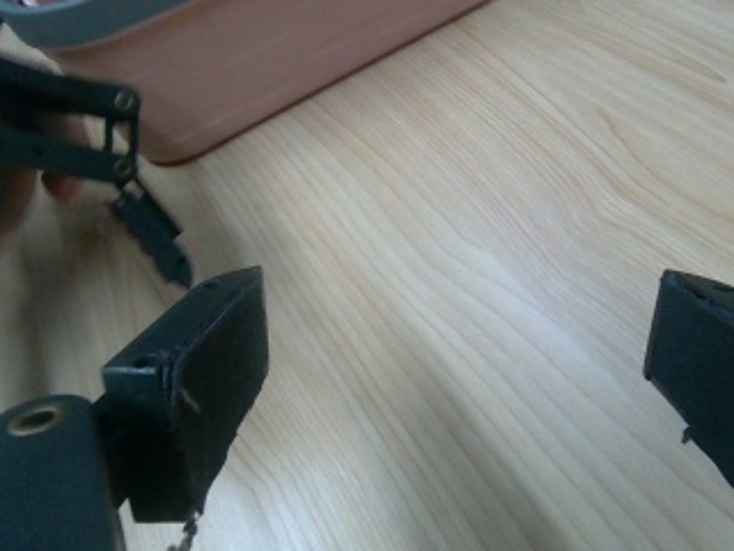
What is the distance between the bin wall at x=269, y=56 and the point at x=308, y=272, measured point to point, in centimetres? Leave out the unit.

11.5

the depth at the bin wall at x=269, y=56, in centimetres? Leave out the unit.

25.1

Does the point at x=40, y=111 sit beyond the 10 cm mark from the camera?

Yes.

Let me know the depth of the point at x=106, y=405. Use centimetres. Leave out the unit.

6.9

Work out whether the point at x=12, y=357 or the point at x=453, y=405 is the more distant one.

point at x=12, y=357

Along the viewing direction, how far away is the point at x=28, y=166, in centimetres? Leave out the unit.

16.3

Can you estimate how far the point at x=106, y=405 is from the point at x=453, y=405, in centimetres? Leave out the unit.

12.3

